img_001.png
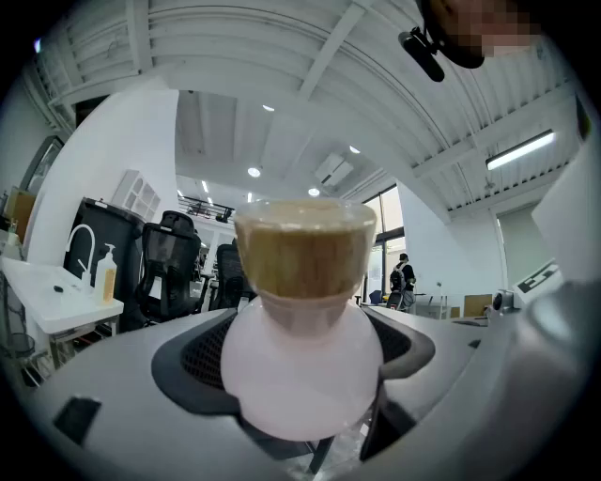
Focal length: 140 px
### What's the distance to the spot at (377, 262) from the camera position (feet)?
14.7

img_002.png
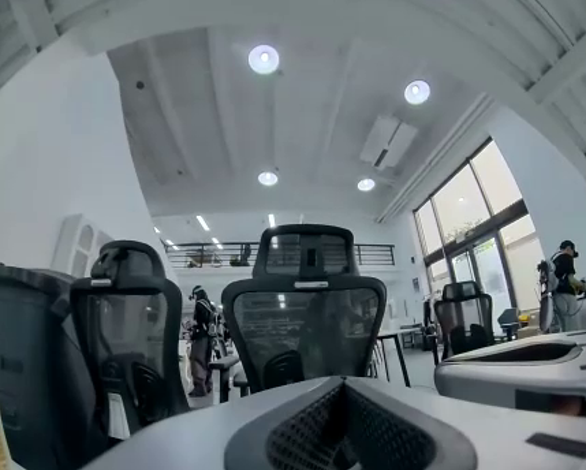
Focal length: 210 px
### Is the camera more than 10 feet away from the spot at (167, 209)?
yes

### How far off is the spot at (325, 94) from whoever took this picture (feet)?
13.4

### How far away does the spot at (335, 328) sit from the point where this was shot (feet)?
1.9

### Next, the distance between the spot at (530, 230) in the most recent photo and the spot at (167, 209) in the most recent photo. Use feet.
28.6

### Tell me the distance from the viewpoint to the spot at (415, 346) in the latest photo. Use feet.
12.7

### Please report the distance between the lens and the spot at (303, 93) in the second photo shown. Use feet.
13.5

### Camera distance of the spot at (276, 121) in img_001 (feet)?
12.1

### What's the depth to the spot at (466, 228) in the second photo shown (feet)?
12.3

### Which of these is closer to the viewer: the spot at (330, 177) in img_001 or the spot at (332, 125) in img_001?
spot at (332, 125) in img_001

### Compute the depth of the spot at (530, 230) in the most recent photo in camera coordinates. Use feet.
7.3

